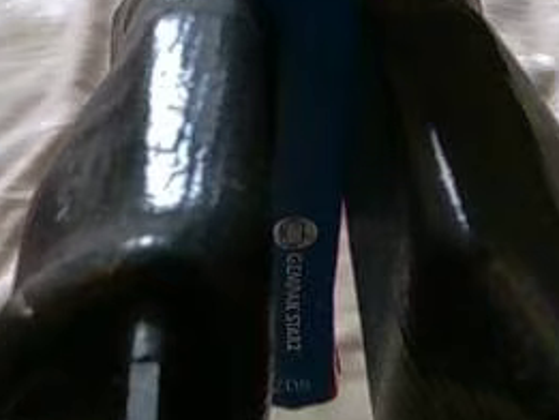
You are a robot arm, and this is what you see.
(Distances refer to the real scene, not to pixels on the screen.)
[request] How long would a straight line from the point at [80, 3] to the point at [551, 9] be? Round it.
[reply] It comes to 30 cm.
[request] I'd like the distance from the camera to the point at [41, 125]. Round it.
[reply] The camera is 49 cm from the point at [41, 125].
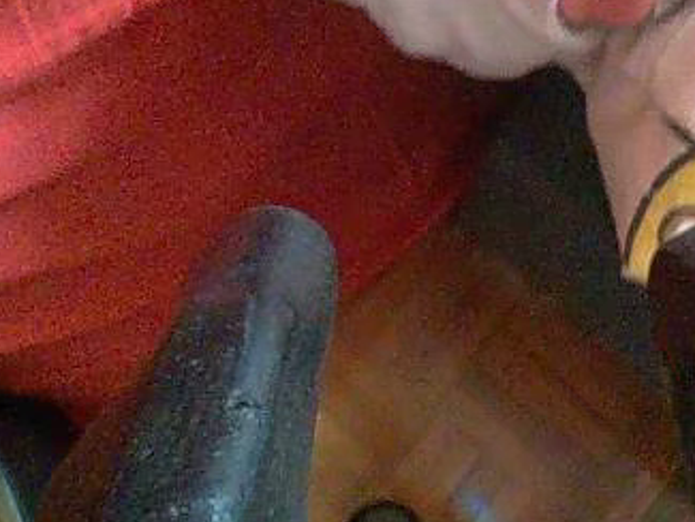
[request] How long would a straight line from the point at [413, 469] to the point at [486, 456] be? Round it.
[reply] It comes to 6 cm.
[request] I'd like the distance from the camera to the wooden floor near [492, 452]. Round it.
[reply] The camera is 66 cm from the wooden floor near [492, 452].
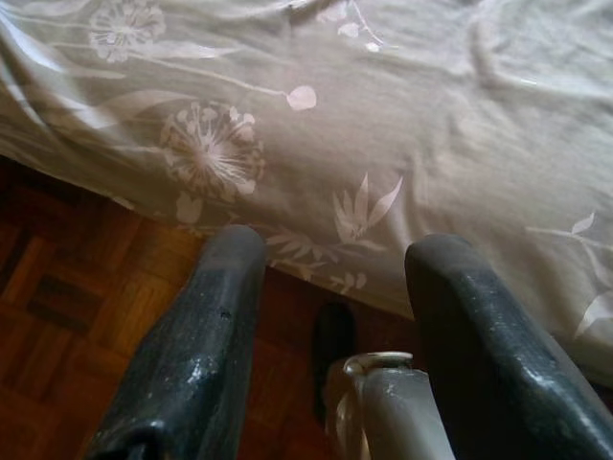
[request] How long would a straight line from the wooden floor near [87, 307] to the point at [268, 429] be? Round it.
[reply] It comes to 42 cm.
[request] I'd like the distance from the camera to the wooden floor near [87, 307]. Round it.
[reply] The camera is 75 cm from the wooden floor near [87, 307].
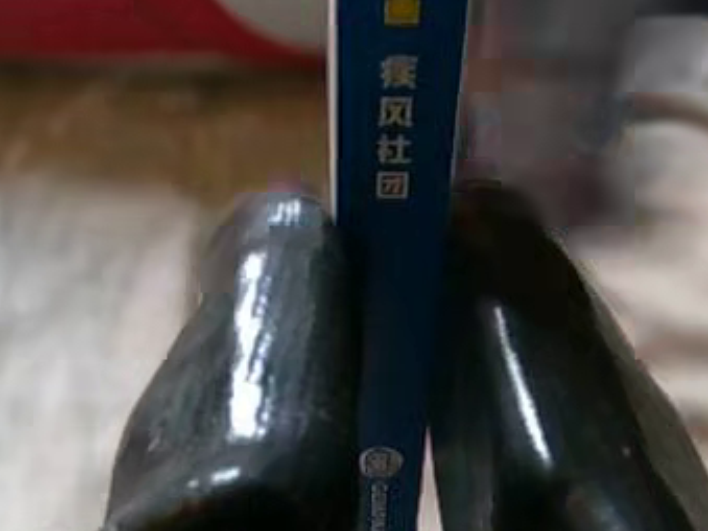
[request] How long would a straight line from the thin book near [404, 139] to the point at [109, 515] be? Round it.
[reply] It comes to 4 cm.
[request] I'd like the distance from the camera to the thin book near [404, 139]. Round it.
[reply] The camera is 7 cm from the thin book near [404, 139].
